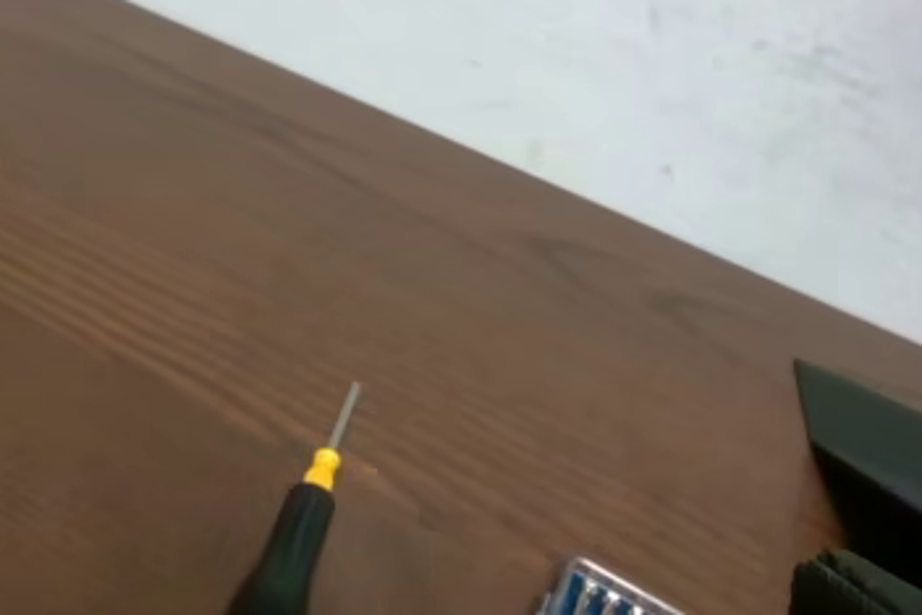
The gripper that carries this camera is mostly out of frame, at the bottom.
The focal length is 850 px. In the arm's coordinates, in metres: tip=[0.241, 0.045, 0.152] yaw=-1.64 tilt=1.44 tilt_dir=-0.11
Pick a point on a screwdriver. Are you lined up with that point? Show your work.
Screwdriver: pixel (268, 605)
Where the gripper would land, going straight down: below the image
Offset right in the image ≈ 0.009 m
Offset up in the image ≈ 0.100 m
Image right, in the arm's axes = (cos(yaw), sin(yaw)) = (cos(-1.64), sin(-1.64)) = (-0.069, -0.998)
Image up, in the arm's axes = (-sin(yaw), cos(yaw)) = (0.998, -0.069)
Move = offset right · image right + offset up · image up = 0.009 · (-0.069, -0.998) + 0.100 · (0.998, -0.069) = (0.099, -0.016) m
Goal = tip + move = (0.241, 0.045) + (0.099, -0.016) = (0.340, 0.029) m
Length of the move = √(0.099² + (-0.016)²) = 0.100 m
Lined up (within 0.02 m)? 0.100 ≥ 0.02, so no
